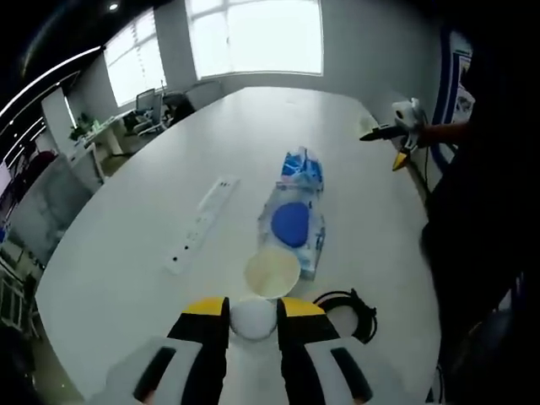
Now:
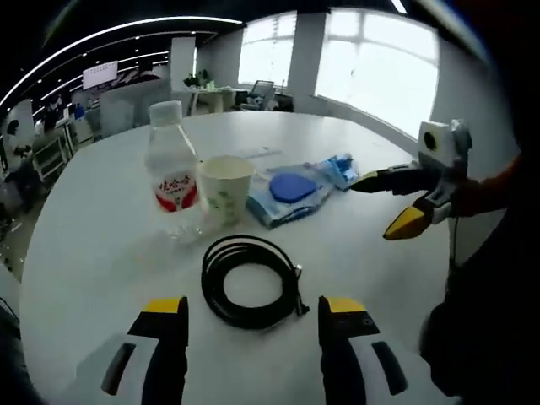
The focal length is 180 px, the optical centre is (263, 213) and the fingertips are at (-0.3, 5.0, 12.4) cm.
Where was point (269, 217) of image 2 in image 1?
[310, 272]
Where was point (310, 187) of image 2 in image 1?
[304, 212]
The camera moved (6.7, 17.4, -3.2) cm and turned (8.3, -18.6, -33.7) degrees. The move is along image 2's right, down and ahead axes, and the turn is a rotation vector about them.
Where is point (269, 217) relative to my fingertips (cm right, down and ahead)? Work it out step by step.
Same point in image 1: (310, 272)
Lens distortion: small
With the camera's turn undone = (310, 272) rotated by (-8.3, 18.6, 33.7) degrees = (323, 349)
Shift in y = 349 - 217 = 132 px
Pixels from centre = 349 - 213 = 136 px
Depth = (focal length · move down - pixels from centre · move ahead) / shift = (180 · 17.4 - 136 · (-3.2)) / 132 = (3132 - (-435.2)) / 132 = 3567.2 / 132 = 27.0 cm
Right of the camera = (x - centre x) · depth / focal length = (269 - 263) · 27.0 / 180 = 0.9 cm
Down from the camera = (y - centre y) · depth / focal length = (217 - 213) · 27.0 / 180 = 0.6 cm
From the fingertips = (right, down, depth) - fingertips = (0.9, 0.6, 27.0) - (-0.3, 5.0, 12.4) = (1.2, -4.4, 14.6) cm
Would the fingertips close on that exact spot? no
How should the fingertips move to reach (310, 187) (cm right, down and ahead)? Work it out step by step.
Same point in image 1: (304, 212)
Lens distortion: small
With the camera's turn undone = (304, 212) rotated by (-8.3, 18.6, 33.7) degrees = (355, 284)
Shift in y = 284 - 187 = 97 px
Pixels from centre = 284 - 213 = 71 px
Depth = (focal length · move down - pixels from centre · move ahead) / shift = (180 · 17.4 - 71 · (-3.2)) / 97 = (3132 - (-227.2)) / 97 = 3359.2 / 97 = 34.6 cm
Right of the camera ≈ 9.5 cm
Down from the camera ≈ -5.1 cm
From the fingertips = (right, down, depth) - fingertips = (9.5, -5.1, 34.6) - (-0.3, 5.0, 12.4) = (9.8, -10.1, 22.2) cm
Would the fingertips close on that exact spot? no
